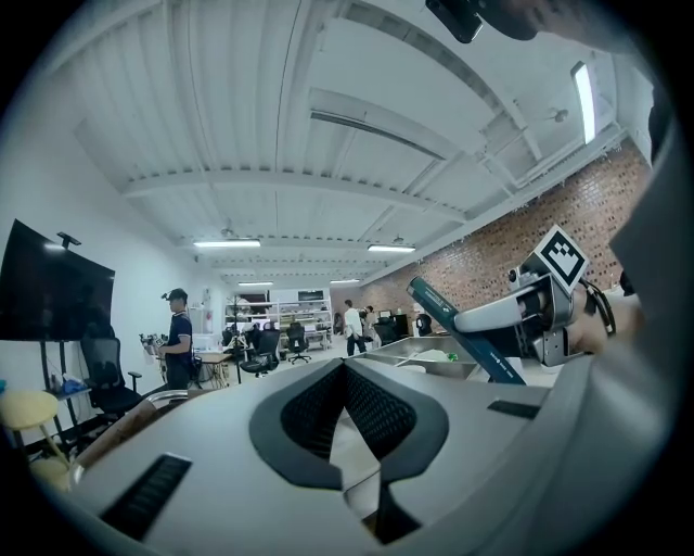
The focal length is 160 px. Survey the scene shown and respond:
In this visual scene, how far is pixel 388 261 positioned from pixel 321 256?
201.6cm

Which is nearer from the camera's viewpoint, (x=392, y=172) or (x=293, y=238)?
(x=392, y=172)

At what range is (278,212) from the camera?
246.4 centimetres

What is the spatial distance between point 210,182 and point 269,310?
150.60 inches

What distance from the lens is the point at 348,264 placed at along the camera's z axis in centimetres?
478.8

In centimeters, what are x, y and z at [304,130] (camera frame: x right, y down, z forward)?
(-41.5, -143.8, 125.4)

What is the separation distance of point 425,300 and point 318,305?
4666 millimetres

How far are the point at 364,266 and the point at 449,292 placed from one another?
2.401 metres

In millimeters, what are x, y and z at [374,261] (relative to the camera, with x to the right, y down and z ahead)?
(848, -510, 4909)

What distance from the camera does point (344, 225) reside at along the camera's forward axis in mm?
3171

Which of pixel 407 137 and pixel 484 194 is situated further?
pixel 484 194

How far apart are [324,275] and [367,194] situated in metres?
3.130

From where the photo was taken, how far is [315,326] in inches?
179.51

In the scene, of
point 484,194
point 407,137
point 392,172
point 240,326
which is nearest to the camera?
point 407,137

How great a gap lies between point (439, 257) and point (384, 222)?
1949 mm

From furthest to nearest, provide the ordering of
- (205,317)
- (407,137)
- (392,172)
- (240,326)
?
(240,326), (205,317), (392,172), (407,137)

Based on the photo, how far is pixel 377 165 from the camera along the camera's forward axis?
1817mm

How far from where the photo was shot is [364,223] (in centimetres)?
315.6

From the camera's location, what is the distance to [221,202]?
6.328 feet

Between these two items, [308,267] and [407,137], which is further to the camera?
[308,267]

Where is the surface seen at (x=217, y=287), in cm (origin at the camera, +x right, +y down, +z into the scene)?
(-366.6, 26.4, 394.0)

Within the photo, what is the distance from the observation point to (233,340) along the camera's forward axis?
2533 mm

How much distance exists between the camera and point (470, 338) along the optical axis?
0.154 metres
